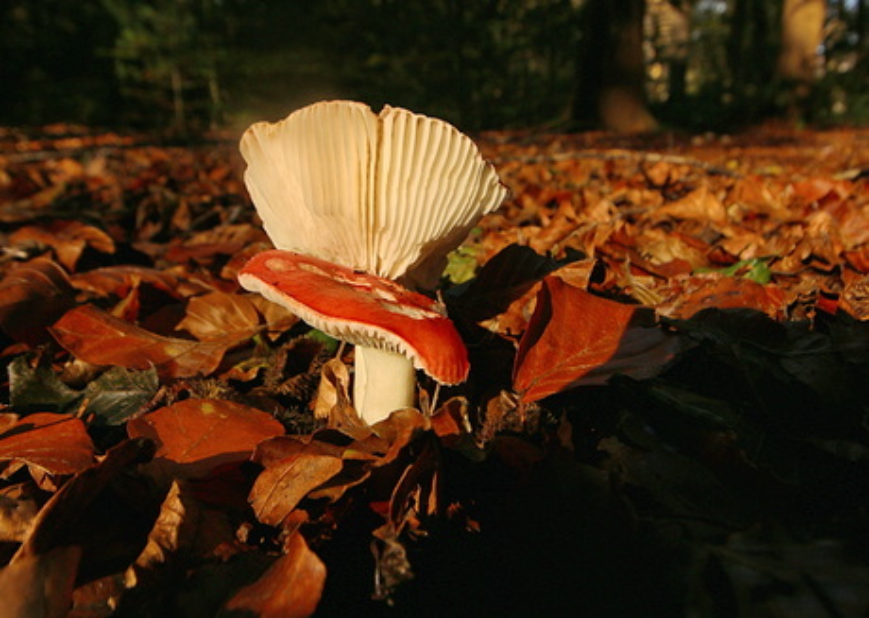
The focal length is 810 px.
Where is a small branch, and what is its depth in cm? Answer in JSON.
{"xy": [624, 157], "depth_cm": 89.8}
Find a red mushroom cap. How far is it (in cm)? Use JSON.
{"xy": [361, 310], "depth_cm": 21.3}
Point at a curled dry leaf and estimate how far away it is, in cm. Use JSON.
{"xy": [327, 462], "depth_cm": 21.3}
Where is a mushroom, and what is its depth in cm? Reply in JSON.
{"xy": [367, 237], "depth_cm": 24.4}
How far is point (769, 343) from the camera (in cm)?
25.8
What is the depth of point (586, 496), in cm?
18.8
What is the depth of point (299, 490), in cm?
21.1
